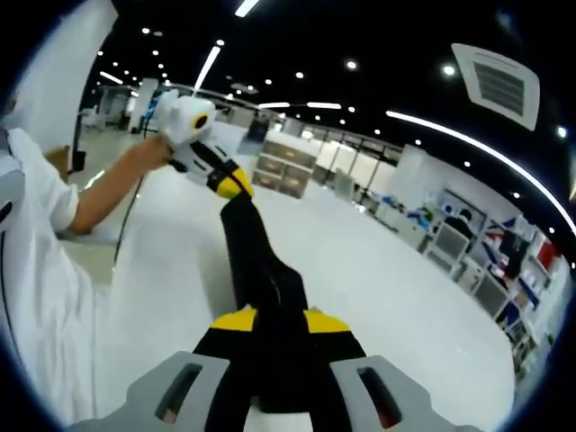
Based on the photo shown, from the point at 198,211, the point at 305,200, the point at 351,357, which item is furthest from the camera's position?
the point at 305,200

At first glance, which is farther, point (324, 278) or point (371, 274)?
point (371, 274)

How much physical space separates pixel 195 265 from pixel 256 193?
18.65 inches

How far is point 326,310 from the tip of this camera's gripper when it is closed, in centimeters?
19.2

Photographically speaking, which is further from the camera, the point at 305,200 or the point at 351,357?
the point at 305,200

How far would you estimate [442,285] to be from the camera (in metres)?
0.549

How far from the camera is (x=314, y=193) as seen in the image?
1133mm

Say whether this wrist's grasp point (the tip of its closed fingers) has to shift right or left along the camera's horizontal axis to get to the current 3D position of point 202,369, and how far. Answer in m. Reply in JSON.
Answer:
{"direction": "left", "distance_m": 0.041}

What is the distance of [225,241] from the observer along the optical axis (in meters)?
0.368

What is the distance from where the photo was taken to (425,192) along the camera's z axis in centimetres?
395.4

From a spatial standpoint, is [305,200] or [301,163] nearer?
[301,163]

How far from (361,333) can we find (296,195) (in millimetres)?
645

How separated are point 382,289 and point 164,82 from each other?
7.864 m

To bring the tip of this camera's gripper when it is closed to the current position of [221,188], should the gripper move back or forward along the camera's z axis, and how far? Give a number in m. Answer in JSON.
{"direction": "forward", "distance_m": 0.126}

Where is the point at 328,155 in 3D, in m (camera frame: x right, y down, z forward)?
(1.468, -2.196, 5.792)

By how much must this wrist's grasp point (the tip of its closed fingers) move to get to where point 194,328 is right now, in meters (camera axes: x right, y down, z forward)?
(-0.115, 0.069, 0.053)

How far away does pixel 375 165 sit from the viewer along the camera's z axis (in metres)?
5.105

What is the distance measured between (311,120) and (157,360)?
22.079 ft

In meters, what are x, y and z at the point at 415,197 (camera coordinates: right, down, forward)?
(3.500, -0.677, 4.166)

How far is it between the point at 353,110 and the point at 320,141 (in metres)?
1.759

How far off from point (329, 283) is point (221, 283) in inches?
8.33

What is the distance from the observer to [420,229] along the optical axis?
2.137 metres

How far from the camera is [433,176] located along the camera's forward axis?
12.277ft

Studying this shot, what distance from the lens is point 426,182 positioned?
3.903 meters

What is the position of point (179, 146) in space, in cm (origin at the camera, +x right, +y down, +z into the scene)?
(-14.7, -10.9, 22.5)

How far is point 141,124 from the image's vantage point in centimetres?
473.1

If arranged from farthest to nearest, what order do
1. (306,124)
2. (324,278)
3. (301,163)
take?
(306,124) → (301,163) → (324,278)
